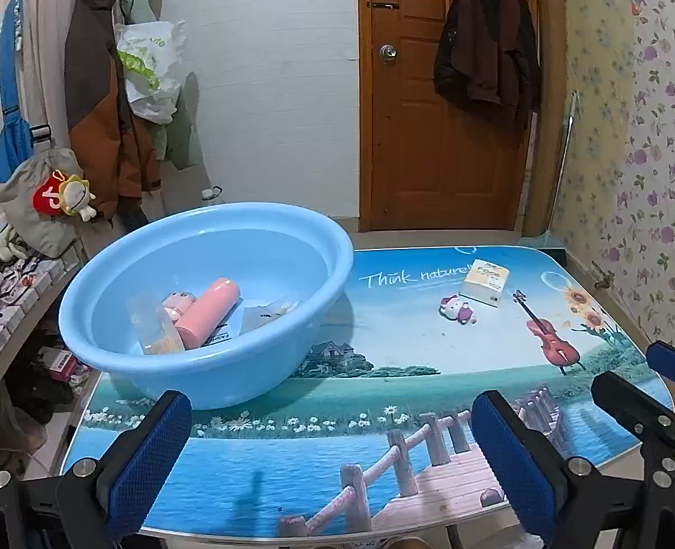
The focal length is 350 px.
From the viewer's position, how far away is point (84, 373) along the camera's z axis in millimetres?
839

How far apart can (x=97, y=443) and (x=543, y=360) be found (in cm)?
41.1

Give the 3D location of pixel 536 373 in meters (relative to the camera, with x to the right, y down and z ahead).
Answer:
(0.186, 0.089, 0.272)

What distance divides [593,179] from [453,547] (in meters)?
1.50

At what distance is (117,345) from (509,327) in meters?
0.39

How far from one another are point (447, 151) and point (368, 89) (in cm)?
48.9

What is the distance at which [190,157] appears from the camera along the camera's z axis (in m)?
1.27

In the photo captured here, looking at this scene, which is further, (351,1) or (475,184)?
(475,184)

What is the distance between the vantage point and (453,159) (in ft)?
5.15

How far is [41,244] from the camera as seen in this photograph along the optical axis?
2.325ft

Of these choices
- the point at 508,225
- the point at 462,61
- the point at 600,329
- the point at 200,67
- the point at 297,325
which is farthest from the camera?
the point at 508,225

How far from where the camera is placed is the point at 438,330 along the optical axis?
13.00 inches

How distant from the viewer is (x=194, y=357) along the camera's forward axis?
168 mm

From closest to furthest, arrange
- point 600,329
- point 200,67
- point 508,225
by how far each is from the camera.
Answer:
point 600,329 → point 200,67 → point 508,225

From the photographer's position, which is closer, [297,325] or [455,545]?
[297,325]

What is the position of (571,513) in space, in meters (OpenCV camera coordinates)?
(0.049, 0.048, 0.045)

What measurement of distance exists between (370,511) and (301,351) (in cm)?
12.7

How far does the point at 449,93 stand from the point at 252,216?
1.39 m

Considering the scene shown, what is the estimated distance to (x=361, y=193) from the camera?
1.64 meters

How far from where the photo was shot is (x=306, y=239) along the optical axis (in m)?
0.34

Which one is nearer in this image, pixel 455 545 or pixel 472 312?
pixel 472 312

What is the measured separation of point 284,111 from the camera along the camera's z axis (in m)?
1.41

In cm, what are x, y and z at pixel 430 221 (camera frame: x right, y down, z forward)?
(48.8, -27.8, 174.8)
